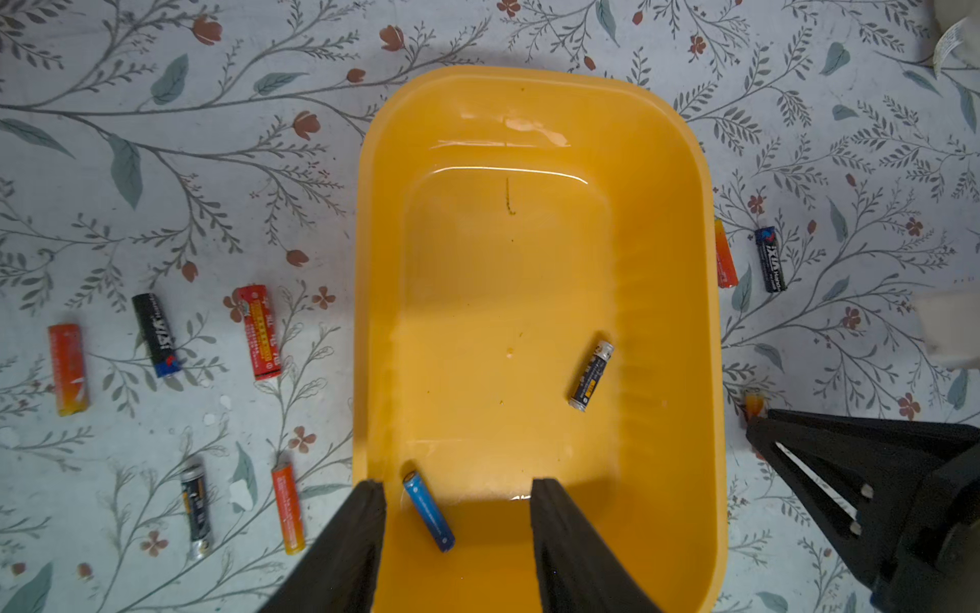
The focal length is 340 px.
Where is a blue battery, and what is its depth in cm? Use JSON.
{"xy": [428, 512], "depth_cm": 18.7}
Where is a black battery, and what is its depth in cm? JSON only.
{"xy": [591, 376], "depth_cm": 20.5}
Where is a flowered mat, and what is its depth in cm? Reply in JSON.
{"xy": [158, 174], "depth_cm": 19.3}
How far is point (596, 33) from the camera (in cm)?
22.8
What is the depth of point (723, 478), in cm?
15.1
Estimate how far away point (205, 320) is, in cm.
19.2
